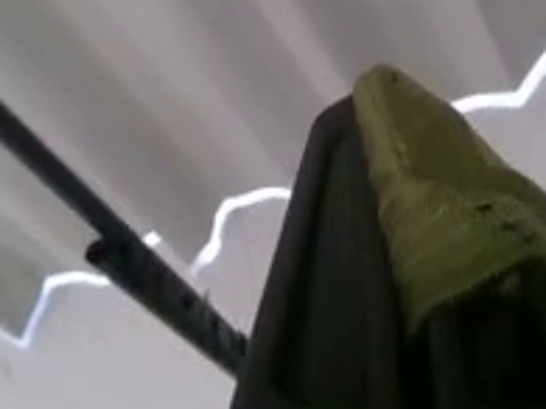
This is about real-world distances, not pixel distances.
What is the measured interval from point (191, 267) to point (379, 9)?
588 mm

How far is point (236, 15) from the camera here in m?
1.353

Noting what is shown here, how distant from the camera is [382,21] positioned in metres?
1.413

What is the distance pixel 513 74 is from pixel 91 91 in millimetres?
710

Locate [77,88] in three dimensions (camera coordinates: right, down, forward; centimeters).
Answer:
(-29.7, -18.0, 139.2)

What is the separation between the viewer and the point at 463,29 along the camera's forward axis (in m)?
1.444

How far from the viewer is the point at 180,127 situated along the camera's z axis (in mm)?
1511

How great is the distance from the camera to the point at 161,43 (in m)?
1.367

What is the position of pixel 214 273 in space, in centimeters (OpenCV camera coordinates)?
(-10.0, 12.1, 163.8)

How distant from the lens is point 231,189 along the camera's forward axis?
5.399 feet

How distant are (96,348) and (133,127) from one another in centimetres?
44.2

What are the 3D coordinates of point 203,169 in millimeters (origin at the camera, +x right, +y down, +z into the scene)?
(-118, -63, 1593)

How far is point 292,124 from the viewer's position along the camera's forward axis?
1535 millimetres

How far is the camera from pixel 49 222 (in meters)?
1.634

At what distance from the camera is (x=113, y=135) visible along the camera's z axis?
4.846 ft
